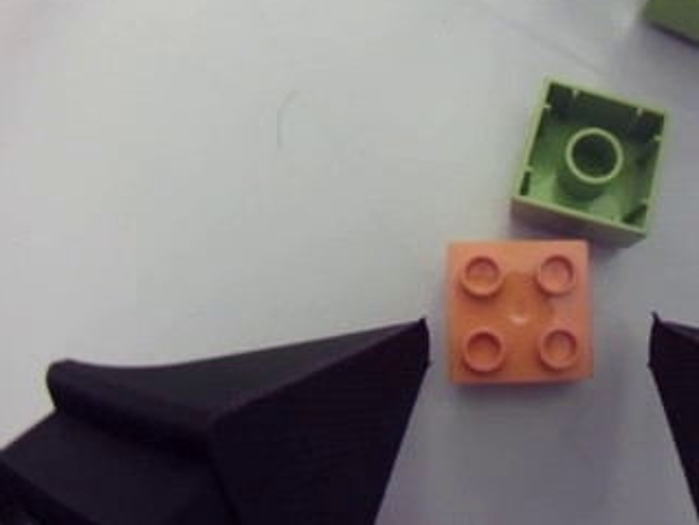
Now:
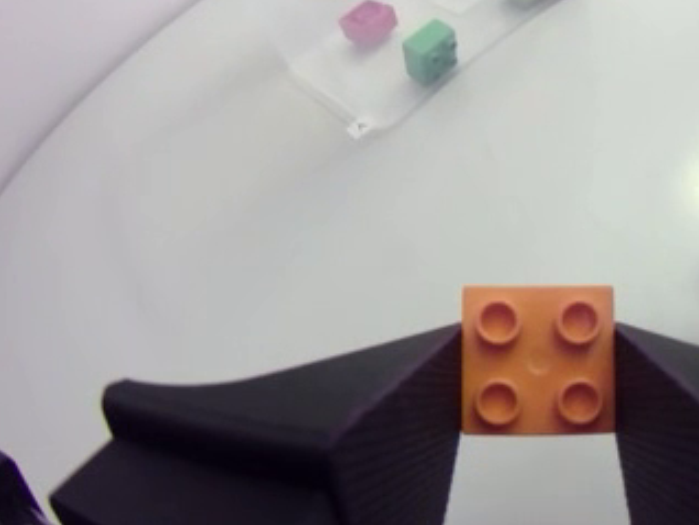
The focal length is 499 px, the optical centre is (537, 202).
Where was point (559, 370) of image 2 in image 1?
moved
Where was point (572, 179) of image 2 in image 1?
out of view
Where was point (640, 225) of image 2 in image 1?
out of view
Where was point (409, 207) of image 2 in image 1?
out of view
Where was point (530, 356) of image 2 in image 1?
moved
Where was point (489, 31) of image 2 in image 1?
out of view
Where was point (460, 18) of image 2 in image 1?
out of view
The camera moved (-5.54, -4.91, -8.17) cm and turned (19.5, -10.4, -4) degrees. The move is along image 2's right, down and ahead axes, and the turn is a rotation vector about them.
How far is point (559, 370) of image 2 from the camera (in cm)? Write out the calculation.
Match in image 1: it moved, so can't triangulate
Depth by eye ≈ 9.5 cm
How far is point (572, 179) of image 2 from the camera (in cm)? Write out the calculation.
Match in image 1: out of view, so can't triangulate
Depth by eye ≈ 27.8 cm
